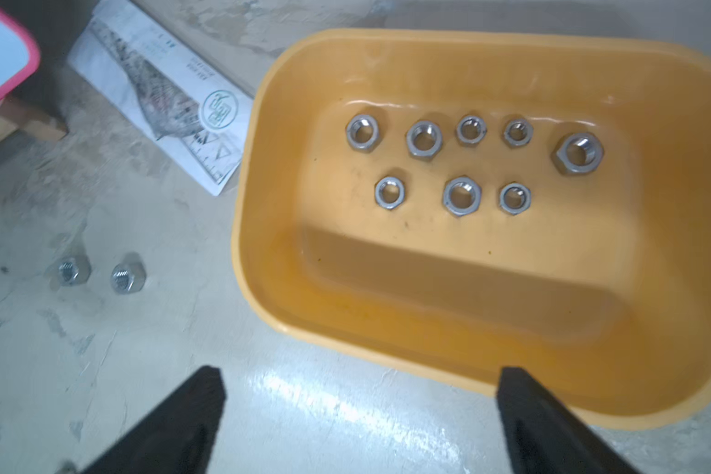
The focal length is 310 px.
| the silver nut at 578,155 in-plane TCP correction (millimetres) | right by 139 and up by 29 |
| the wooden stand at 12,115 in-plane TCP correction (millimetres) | left by 298 and up by 39 |
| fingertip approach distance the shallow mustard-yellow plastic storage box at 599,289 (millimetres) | 93 |
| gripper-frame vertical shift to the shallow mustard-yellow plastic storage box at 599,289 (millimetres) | down by 41 |
